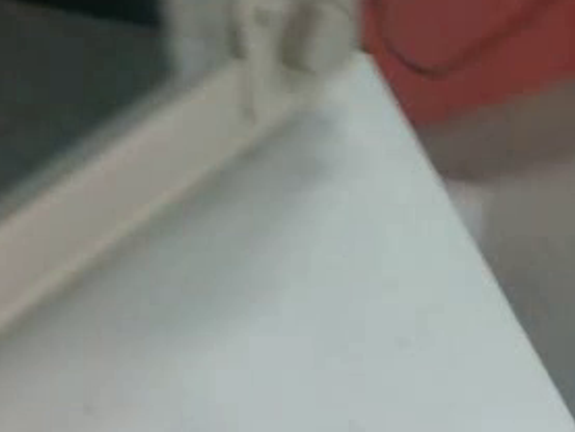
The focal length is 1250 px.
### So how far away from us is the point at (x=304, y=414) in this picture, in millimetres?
roughly 551 millimetres

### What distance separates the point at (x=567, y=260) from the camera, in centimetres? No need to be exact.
roughly 123 centimetres

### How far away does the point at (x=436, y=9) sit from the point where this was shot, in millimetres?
roughly 1299 millimetres

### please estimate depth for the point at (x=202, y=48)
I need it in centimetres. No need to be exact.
roughly 58 centimetres

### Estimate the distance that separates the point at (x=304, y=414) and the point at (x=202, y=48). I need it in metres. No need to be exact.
roughly 0.17 metres

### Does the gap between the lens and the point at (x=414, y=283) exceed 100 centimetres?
no

